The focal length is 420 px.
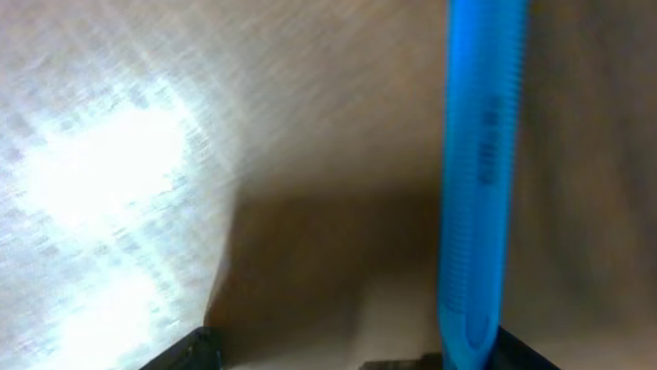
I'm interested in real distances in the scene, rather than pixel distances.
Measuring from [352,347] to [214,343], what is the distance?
0.104ft

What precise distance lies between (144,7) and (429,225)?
69mm

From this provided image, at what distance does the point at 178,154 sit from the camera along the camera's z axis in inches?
3.25

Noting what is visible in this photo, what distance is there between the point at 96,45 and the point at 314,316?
0.07 metres

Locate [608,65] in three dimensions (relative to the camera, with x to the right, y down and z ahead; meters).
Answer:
(0.055, -0.023, 0.080)

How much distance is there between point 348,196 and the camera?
0.09 meters

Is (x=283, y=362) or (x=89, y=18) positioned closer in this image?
(x=89, y=18)

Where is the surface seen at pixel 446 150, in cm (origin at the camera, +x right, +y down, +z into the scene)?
(2.3, -0.7, 8.1)

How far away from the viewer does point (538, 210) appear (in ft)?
0.29

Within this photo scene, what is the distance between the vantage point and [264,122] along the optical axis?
3.20 inches

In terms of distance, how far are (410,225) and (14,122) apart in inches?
3.16

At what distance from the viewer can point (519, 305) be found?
3.73 inches

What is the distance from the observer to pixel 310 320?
0.09 metres

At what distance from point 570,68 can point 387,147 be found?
3.9 centimetres

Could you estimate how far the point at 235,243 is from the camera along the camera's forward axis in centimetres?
8.8

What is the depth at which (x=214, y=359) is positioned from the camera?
9.2cm

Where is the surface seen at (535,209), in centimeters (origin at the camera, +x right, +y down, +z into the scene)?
(4.5, 0.5, 8.8)

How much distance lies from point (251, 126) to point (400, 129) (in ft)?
0.10

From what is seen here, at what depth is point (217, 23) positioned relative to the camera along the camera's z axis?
0.08 metres
